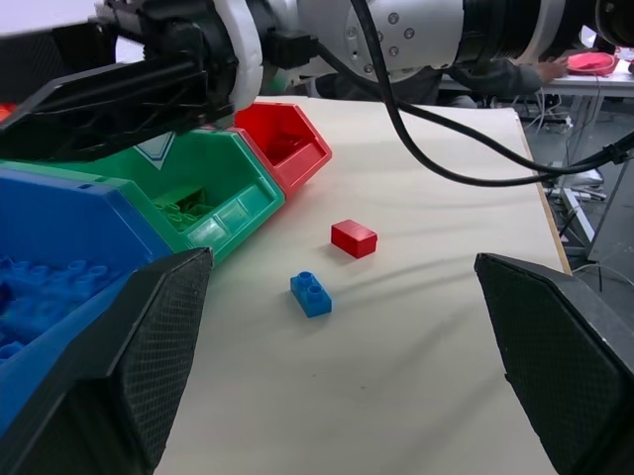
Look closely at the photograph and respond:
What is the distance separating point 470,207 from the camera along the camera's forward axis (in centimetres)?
36.2

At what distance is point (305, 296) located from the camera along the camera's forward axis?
0.241m

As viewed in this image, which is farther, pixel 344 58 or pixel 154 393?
pixel 344 58

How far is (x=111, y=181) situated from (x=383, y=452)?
19.4cm

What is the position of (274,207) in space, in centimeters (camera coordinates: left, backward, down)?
(3.2, -30.3, -2.4)

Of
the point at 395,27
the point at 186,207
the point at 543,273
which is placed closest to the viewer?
the point at 543,273

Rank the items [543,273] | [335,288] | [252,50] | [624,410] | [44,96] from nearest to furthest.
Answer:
[624,410] < [543,273] < [44,96] < [252,50] < [335,288]

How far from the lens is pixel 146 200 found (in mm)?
216

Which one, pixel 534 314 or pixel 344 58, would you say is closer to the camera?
pixel 534 314

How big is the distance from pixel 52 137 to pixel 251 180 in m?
0.209

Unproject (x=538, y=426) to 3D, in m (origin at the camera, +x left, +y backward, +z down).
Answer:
(-0.042, -0.073, 0.036)

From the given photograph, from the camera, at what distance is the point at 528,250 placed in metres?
0.299

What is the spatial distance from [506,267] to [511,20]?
17.1 cm

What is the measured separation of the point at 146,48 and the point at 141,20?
0.011 metres

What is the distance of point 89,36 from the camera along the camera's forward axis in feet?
0.532

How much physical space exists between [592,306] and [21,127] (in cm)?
13.8

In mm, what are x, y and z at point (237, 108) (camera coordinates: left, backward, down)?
(36, -179, -60)

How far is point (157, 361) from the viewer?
6.7 centimetres

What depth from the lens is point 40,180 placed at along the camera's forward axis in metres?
0.223

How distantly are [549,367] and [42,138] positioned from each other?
0.440 ft

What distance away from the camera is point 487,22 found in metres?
0.201

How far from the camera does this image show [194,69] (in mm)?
147

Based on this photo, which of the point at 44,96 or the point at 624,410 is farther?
the point at 44,96
